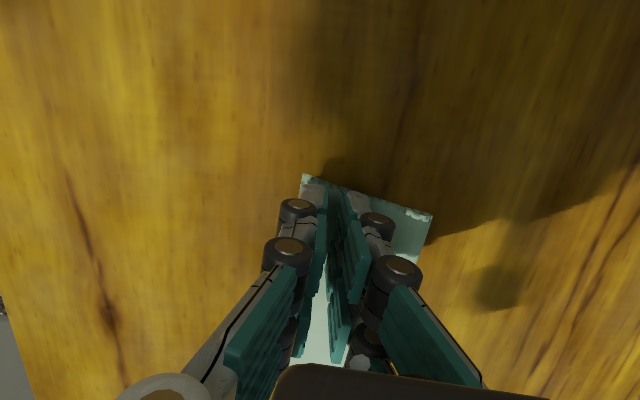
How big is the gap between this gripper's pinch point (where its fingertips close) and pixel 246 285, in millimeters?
61

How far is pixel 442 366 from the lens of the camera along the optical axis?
0.07 meters

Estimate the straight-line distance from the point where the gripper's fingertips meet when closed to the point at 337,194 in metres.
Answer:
0.03

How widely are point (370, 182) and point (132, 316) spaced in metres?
0.16

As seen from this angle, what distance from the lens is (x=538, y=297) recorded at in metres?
0.18

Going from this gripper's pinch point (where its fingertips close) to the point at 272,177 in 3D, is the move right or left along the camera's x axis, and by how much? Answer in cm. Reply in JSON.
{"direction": "left", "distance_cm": 2.7}

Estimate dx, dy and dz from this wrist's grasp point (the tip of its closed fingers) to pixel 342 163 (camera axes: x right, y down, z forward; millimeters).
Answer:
(8, -40, 6)

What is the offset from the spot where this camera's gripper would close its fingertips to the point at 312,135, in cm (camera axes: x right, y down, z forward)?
(-0.7, -5.3, 0.1)

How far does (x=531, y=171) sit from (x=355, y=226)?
0.10 meters

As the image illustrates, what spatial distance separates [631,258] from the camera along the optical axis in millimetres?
174

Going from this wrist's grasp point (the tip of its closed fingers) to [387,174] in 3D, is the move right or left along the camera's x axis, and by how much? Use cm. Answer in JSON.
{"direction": "right", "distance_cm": 3.0}

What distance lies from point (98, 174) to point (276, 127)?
0.09 meters

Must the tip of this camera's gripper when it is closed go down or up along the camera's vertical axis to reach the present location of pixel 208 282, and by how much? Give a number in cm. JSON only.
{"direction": "down", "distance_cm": 2.4}

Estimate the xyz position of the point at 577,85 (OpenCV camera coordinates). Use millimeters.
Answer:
(115, -51, 141)

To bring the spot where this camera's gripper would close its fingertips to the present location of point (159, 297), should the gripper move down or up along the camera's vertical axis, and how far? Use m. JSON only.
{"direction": "down", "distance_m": 0.034}

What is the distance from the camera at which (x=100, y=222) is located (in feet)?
0.54

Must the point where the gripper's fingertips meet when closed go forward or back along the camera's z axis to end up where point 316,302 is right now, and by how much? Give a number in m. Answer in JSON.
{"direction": "forward", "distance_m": 0.035}

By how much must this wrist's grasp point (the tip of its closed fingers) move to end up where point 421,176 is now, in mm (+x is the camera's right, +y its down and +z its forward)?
(47, -34, 8)

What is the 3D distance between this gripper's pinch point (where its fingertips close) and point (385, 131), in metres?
0.06

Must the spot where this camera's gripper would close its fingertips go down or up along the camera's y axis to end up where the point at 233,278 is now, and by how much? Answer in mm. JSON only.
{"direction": "down", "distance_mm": 22}
